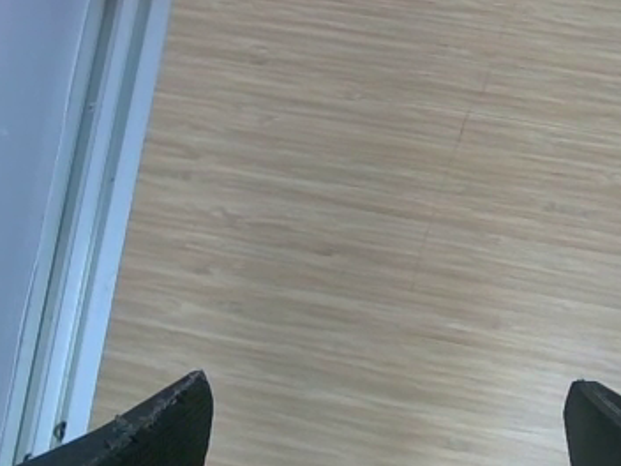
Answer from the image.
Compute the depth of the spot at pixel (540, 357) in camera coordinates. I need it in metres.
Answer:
About 0.355 metres from the camera.
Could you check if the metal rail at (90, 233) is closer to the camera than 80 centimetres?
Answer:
Yes.
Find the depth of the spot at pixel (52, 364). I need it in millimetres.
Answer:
About 445 millimetres from the camera.
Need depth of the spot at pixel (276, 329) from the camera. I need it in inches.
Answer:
Approximately 15.4 inches.
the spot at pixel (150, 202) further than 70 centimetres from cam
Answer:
No.
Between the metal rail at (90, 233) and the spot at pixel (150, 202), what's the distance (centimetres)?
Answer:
Roughly 5.4 centimetres in a straight line.
